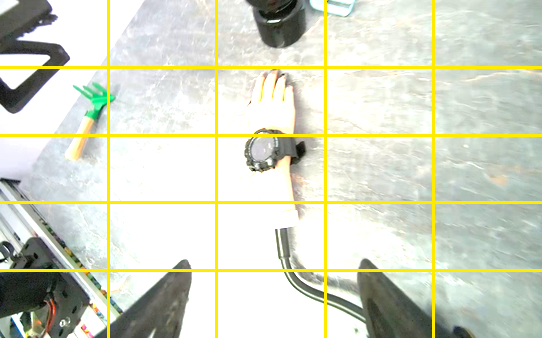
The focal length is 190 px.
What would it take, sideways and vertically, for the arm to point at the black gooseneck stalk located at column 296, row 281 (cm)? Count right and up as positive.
+3, -13
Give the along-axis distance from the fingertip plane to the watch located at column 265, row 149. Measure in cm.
16
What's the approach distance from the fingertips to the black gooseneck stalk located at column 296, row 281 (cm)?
8
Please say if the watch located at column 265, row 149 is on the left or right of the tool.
left
